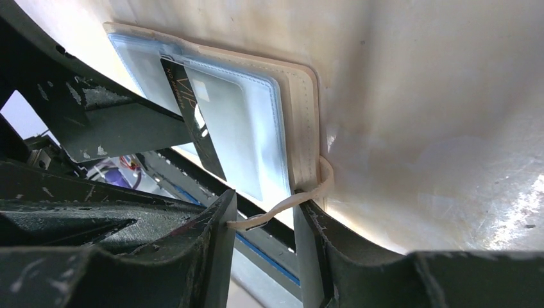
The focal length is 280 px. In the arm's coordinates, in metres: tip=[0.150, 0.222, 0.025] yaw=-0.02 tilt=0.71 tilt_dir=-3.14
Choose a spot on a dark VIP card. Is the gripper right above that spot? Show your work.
Dark VIP card: pixel (174, 70)
Where the gripper would land: (273, 185)
Gap right in the image ≈ -0.068 m
Gap up in the image ≈ 0.044 m
Image right, in the arm's axes = (cos(yaw), sin(yaw)) = (cos(-0.02), sin(-0.02)) = (1.000, -0.020)
Image up, in the arm's axes = (-sin(yaw), cos(yaw)) = (0.020, 1.000)
Move = gap right · image right + gap up · image up = -0.068 · (1.000, -0.020) + 0.044 · (0.020, 1.000) = (-0.067, 0.045) m
Target = tip + move = (0.150, 0.222) + (-0.067, 0.045) = (0.083, 0.267) m
Distance to move = √((-0.067)² + 0.045²) = 0.081 m
Lined up (within 0.02 m)? 0.081 ≥ 0.02, so no
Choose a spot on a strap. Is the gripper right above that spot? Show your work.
Strap: pixel (255, 221)
Where the gripper would land: (273, 185)
Gap right in the image ≈ 0.012 m, after correcting for the viewing angle (in raw pixels, the point is left of the landing spot)
Gap up in the image ≈ 0.014 m, after correcting for the viewing angle (in raw pixels, the point is below the landing spot)
Image right, in the arm's axes = (cos(yaw), sin(yaw)) = (cos(-0.02), sin(-0.02)) = (1.000, -0.020)
Image up, in the arm's axes = (-sin(yaw), cos(yaw)) = (0.020, 1.000)
Move = gap right · image right + gap up · image up = 0.012 · (1.000, -0.020) + 0.014 · (0.020, 1.000) = (0.012, 0.014) m
Target = tip + move = (0.150, 0.222) + (0.012, 0.014) = (0.162, 0.236) m
Distance to move = √(0.012² + 0.014²) = 0.018 m
Lined up (within 0.02 m)? 0.018 < 0.02, so yes
